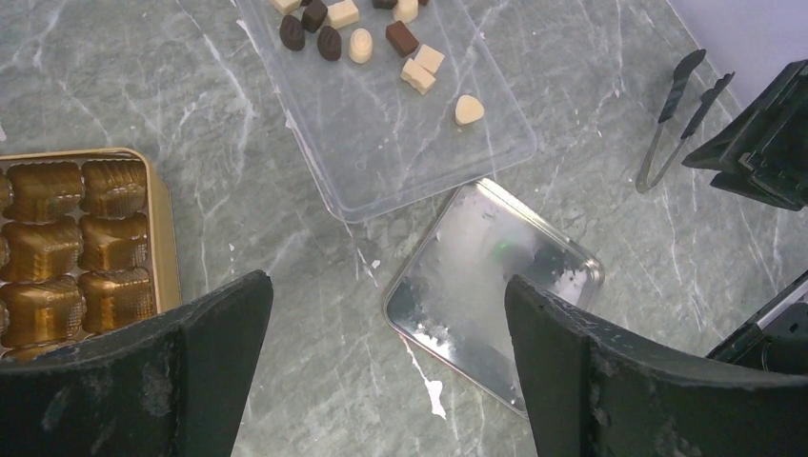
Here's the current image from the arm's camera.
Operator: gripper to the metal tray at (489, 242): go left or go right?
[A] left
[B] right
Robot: [B] right
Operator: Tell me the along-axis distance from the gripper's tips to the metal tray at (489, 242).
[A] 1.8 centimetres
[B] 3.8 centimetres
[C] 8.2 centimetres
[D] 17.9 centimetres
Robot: [D] 17.9 centimetres
